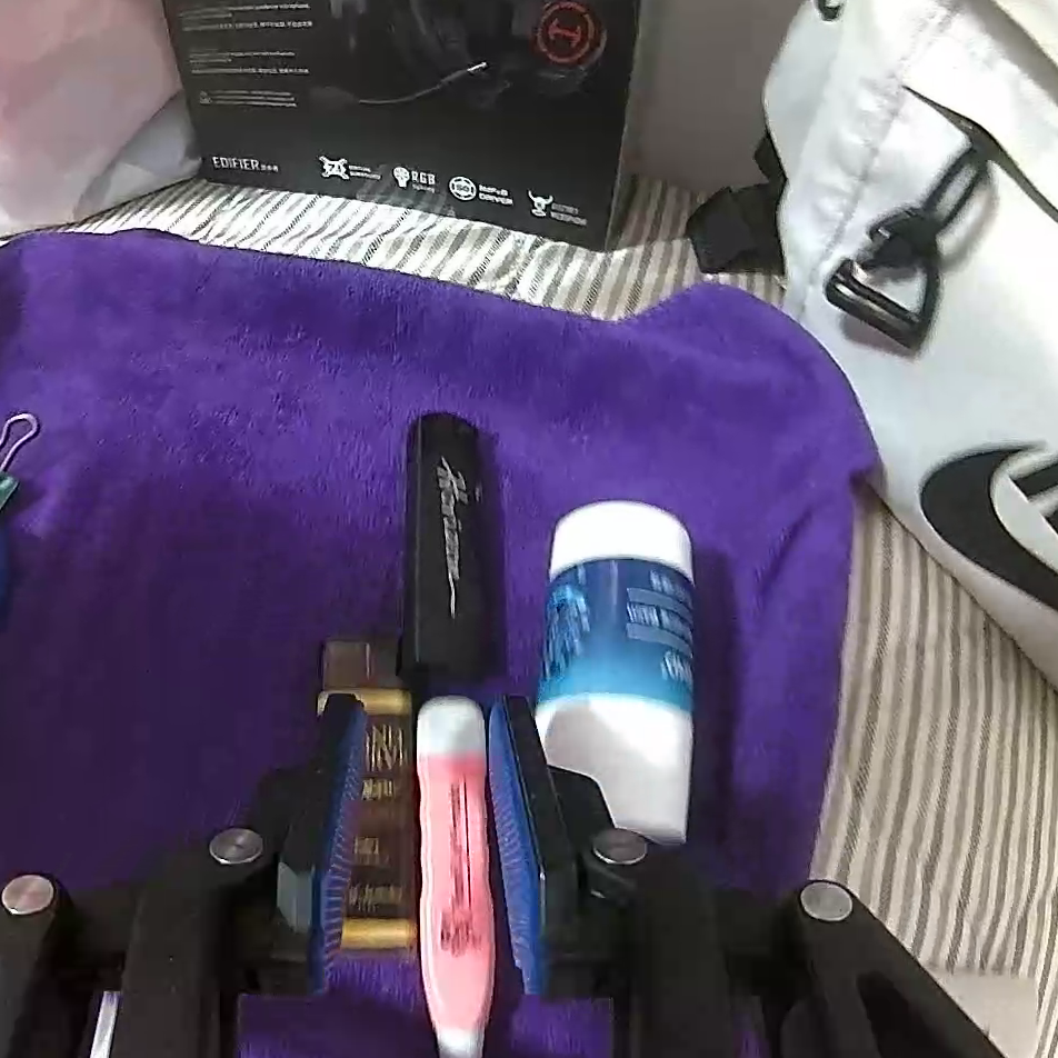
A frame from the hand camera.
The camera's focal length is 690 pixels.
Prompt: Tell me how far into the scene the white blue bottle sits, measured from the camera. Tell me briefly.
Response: Approximately 13.2 cm.

